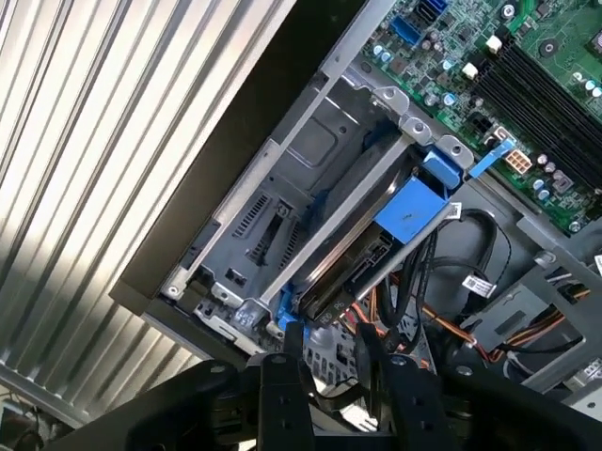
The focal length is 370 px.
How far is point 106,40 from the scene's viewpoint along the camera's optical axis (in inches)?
12.18

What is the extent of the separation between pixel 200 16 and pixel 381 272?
252mm

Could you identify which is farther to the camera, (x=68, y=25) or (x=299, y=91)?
(x=68, y=25)

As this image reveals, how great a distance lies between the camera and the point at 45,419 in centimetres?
120.5

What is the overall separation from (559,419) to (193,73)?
0.33m

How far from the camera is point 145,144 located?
1.111 ft

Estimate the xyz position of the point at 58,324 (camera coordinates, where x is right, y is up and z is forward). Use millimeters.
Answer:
(-286, -112, 432)

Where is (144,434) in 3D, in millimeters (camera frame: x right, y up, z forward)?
(-35, -45, 82)

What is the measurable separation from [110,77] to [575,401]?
40.1 centimetres

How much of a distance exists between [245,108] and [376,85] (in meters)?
0.18

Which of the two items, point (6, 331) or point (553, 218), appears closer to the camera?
point (553, 218)

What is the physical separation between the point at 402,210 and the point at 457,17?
18.1 cm

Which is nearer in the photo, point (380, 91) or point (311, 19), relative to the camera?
point (311, 19)

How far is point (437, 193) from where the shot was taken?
16.6 centimetres

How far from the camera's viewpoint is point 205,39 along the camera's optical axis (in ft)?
0.99

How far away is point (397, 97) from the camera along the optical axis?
0.491 feet

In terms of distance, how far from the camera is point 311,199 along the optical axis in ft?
1.10

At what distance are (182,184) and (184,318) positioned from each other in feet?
0.23

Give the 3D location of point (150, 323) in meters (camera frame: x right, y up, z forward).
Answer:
(-0.077, -0.048, 0.189)

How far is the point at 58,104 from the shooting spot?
0.33 m

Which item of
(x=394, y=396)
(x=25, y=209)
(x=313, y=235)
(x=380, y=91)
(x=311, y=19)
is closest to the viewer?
(x=394, y=396)

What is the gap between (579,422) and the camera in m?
0.08

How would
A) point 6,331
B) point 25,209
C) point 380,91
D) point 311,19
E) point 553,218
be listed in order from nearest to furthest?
point 311,19, point 380,91, point 553,218, point 25,209, point 6,331
